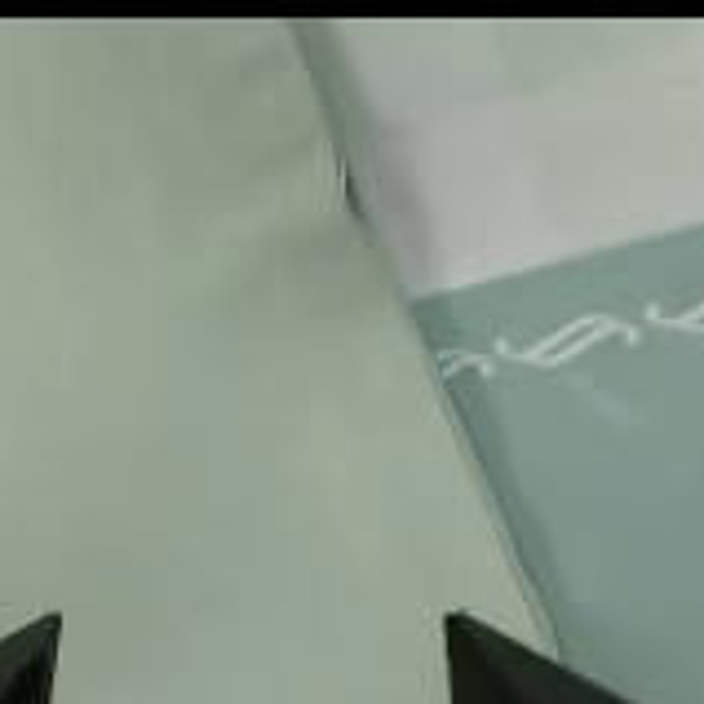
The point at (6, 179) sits 31.2 centimeters from the camera.
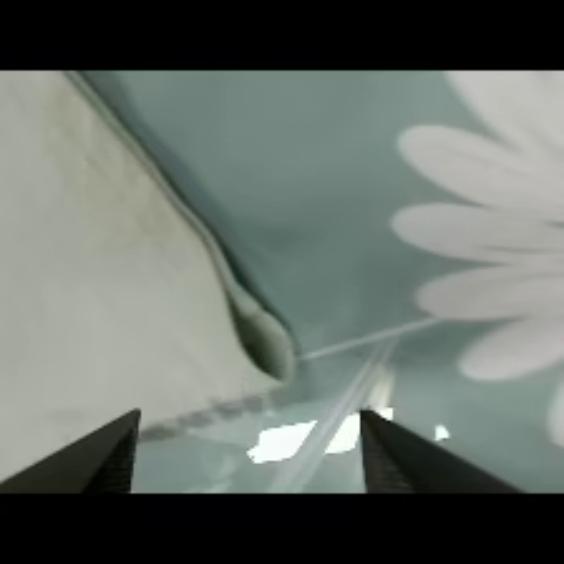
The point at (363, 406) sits 20.6 centimeters from the camera.
